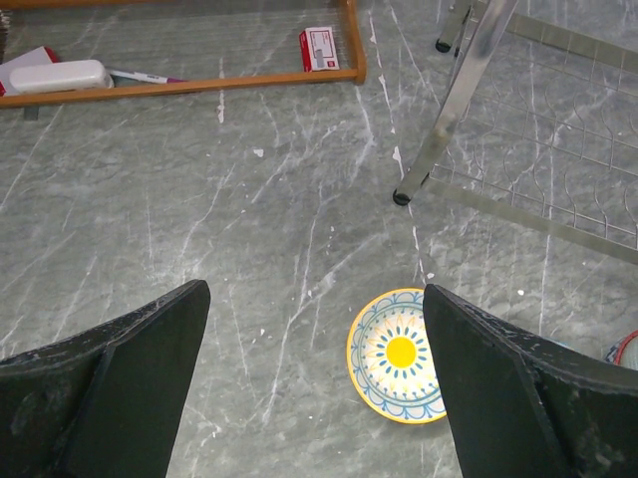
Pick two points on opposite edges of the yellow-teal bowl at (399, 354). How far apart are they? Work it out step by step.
Real span: about 11.7 cm
Edges: (378, 295), (402, 423)
Span in the image = sqrt((402 - 378)^2 + (423 - 295)^2) = 130 px
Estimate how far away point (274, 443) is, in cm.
39.4
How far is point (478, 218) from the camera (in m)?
0.493
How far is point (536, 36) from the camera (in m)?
0.551
